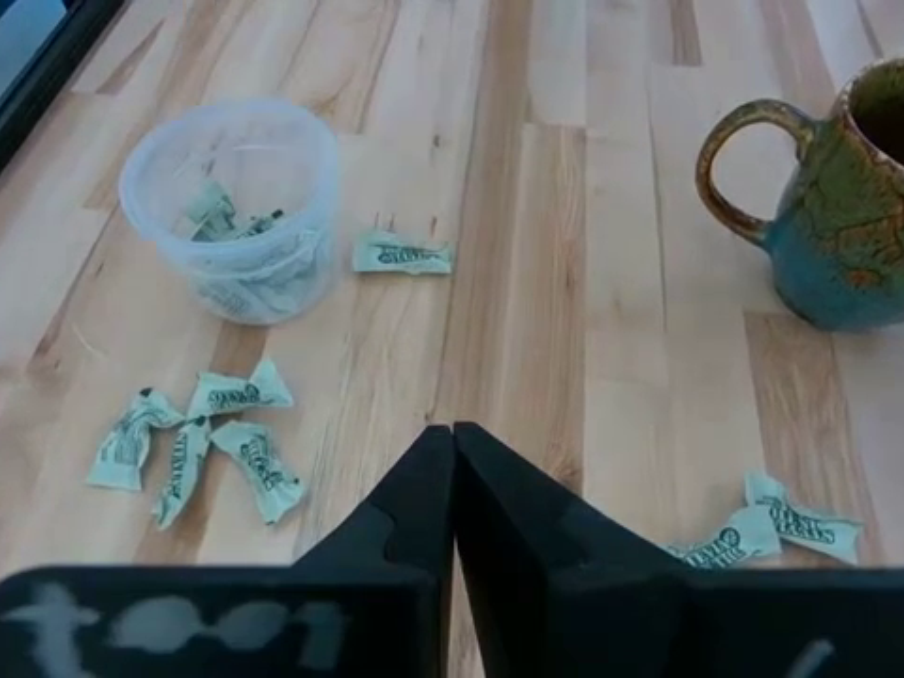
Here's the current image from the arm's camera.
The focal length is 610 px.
Which of the glazed mug or the pale green-and-white wrapper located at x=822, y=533 would a wiper moving upward from the image's bottom border reach sooner? the pale green-and-white wrapper
Calling sorted(objects, key=lambda o: o.y) on pixel coordinates with y pointing down, which is last, the glazed mug or the pale green-and-white wrapper? the pale green-and-white wrapper
